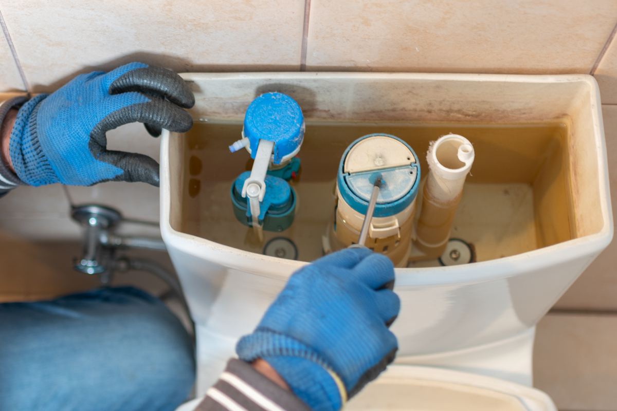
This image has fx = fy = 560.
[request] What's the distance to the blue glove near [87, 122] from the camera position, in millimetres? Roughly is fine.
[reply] 516 millimeters.
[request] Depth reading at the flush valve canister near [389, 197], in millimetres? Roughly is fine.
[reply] 475 millimeters.
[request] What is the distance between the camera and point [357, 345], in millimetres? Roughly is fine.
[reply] 411 millimeters.
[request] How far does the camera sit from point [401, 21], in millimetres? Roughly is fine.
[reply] 506 millimeters.
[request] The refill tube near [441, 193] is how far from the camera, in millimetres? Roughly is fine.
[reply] 514 millimeters.
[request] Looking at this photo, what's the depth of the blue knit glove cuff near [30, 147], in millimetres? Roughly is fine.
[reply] 538 millimeters.
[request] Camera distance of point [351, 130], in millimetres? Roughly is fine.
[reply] 616 millimeters.
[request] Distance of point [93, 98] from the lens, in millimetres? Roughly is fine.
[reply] 517 millimeters.
